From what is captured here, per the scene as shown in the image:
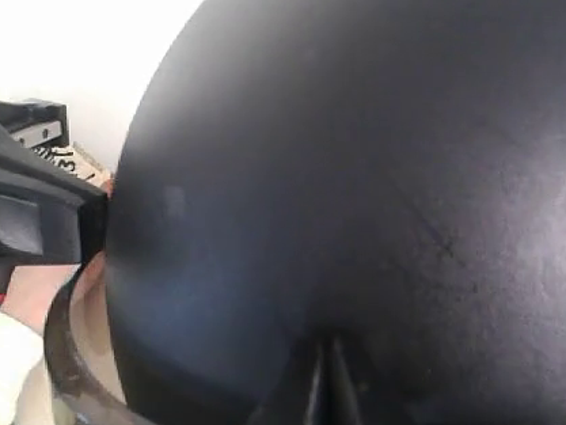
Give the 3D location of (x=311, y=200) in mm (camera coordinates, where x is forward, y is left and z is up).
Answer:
(120, -5, 2)

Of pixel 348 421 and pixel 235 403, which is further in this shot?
pixel 235 403

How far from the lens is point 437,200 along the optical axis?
11.3 centimetres

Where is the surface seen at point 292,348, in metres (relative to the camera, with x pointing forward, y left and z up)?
(0.121, -0.002, -0.024)

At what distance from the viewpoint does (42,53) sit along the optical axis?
0.673m

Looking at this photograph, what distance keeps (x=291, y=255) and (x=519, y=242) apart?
40 mm

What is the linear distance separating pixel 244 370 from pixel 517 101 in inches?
2.70

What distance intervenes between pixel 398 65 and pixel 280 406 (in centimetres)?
6.3

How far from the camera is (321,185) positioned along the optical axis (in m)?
0.120

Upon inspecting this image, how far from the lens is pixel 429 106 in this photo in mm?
116

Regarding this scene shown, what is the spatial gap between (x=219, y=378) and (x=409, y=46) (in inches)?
2.77

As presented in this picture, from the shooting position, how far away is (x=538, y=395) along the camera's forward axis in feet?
0.358

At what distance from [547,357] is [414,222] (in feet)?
0.103

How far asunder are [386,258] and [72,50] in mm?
628

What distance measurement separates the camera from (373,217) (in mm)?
116

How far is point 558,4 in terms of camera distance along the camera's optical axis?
0.116m

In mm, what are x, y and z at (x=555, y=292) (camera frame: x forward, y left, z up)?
(109, -46, -13)

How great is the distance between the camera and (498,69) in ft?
0.376

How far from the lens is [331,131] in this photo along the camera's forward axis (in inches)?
4.74
